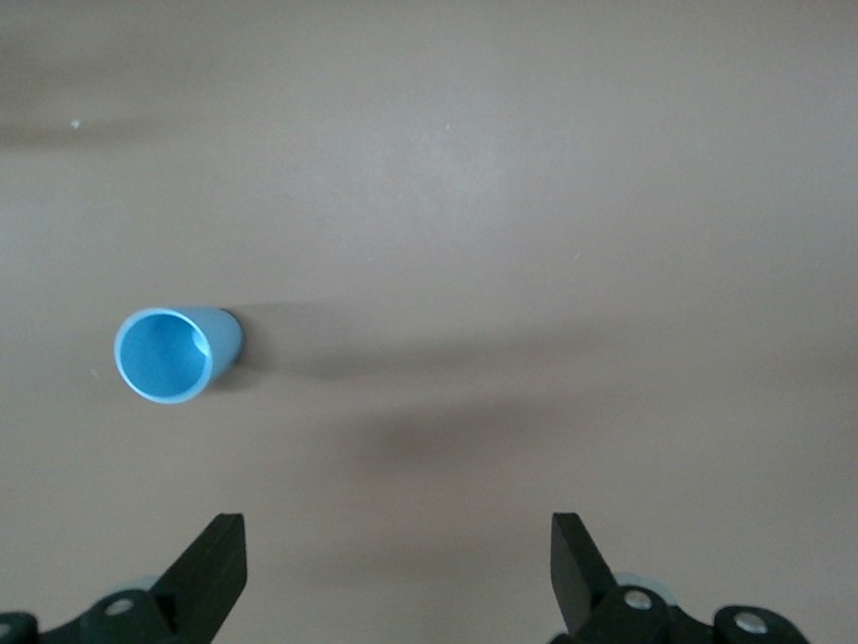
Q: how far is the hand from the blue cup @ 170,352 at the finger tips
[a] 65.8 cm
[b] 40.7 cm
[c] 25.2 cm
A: b
